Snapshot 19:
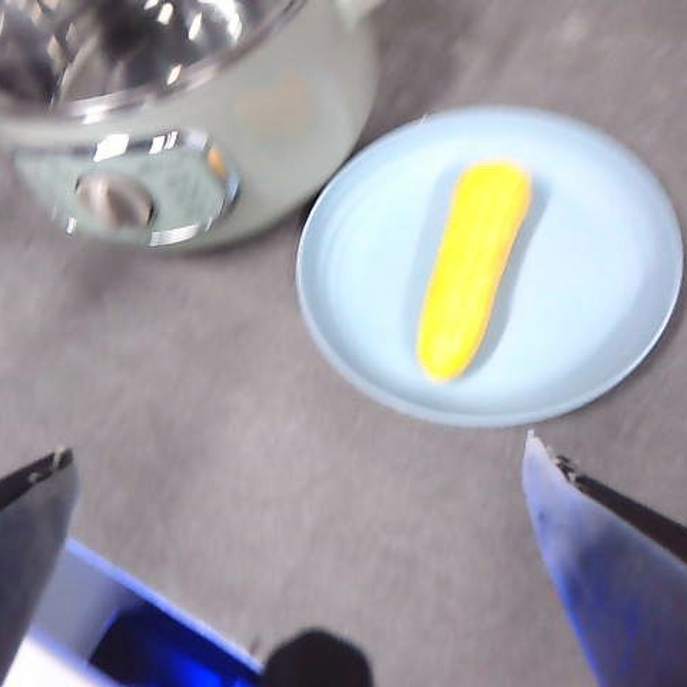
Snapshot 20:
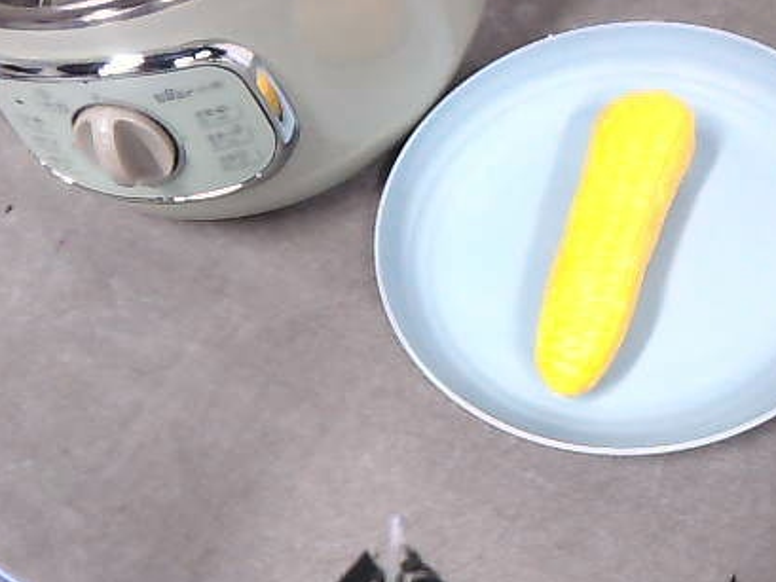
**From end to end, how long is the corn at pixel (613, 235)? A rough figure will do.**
0.13 m

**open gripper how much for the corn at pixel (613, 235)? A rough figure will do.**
0.04 m

